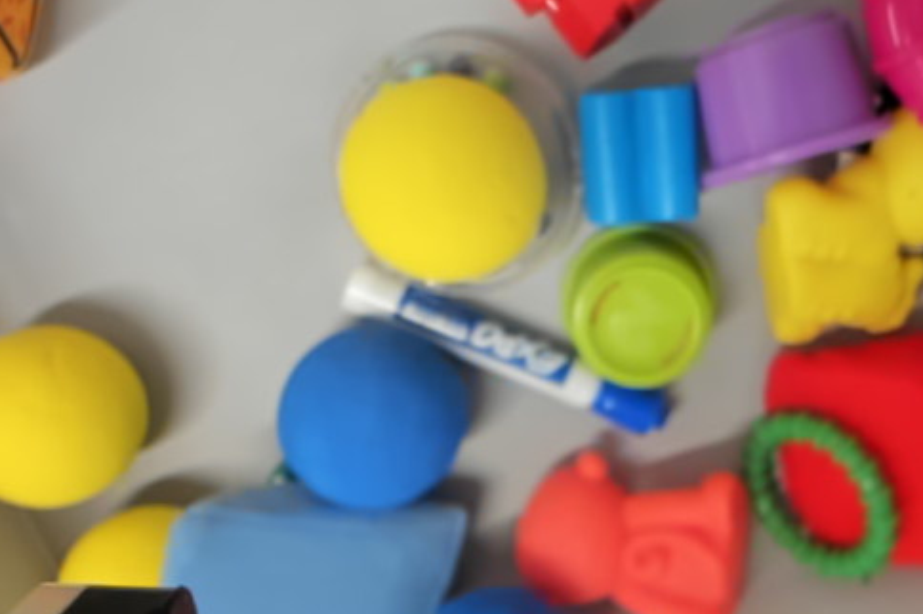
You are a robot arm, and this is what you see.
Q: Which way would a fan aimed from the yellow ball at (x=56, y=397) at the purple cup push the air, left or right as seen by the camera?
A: right
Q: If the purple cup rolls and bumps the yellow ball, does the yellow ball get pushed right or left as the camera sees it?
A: left
